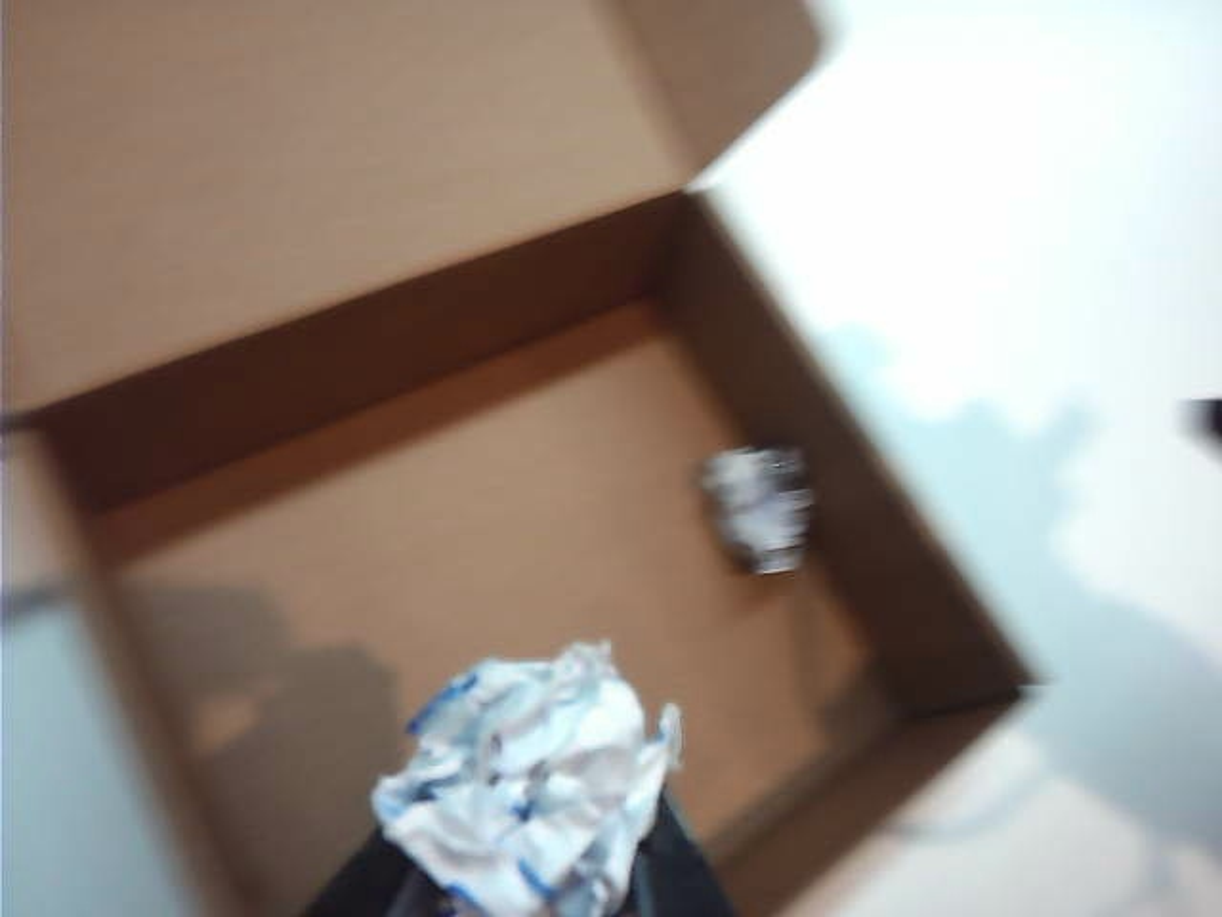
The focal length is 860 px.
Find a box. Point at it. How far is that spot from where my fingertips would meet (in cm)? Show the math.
Where the fingertips would meet: at (542, 808), depth: about 9.5 cm
Box: at (384, 342), depth: about 25.9 cm
Ahead = object depth - fingertip depth = 25.9 - 9.5 = 16.4 cm
Right of the fingertips: about -6.3 cm
Down from the fingertips: about -7.3 cm
Distance = sqrt(ahead^2 + right^2 + down^2) = sqrt(16.4^2 + (-6.3)^2 + (-7.3)^2) = 19.0 cm
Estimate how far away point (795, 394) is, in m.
0.294
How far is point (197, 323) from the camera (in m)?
0.216
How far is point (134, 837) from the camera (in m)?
0.224
